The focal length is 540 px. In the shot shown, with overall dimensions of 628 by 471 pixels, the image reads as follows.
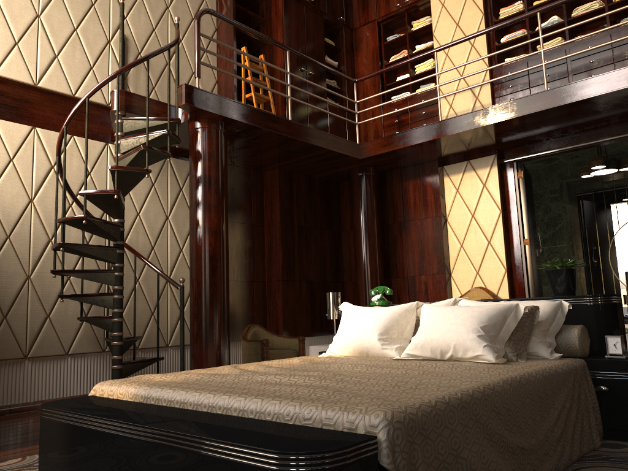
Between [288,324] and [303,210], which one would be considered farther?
[303,210]

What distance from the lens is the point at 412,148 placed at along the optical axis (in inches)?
212

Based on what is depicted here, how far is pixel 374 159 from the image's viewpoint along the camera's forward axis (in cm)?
570

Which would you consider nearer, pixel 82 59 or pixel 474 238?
pixel 82 59

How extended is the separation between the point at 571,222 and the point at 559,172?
629 mm

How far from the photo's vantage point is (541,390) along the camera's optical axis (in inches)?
78.3

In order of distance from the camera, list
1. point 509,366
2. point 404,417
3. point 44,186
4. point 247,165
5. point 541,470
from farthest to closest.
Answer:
point 247,165 → point 44,186 → point 509,366 → point 541,470 → point 404,417

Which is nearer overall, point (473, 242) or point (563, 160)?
point (473, 242)

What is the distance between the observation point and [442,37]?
19.7ft

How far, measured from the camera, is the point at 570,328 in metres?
2.63

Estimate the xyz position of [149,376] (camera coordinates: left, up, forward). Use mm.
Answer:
(681, -584, 2248)

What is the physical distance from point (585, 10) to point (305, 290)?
12.9ft

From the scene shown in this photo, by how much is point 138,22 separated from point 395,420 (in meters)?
4.85

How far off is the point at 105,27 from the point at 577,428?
15.4 feet

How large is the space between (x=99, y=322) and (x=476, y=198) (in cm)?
375

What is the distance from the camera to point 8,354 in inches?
154

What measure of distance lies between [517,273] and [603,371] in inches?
118

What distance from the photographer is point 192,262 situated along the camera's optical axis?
13.9 feet

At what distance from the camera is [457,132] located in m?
4.96

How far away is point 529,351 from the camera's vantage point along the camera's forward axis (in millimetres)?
2508

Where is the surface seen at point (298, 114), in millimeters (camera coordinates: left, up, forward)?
(172, 1322, 5966)

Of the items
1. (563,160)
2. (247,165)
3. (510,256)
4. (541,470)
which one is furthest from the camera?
(563,160)

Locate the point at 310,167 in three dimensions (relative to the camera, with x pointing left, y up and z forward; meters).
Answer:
(0.04, 0.74, 5.92)
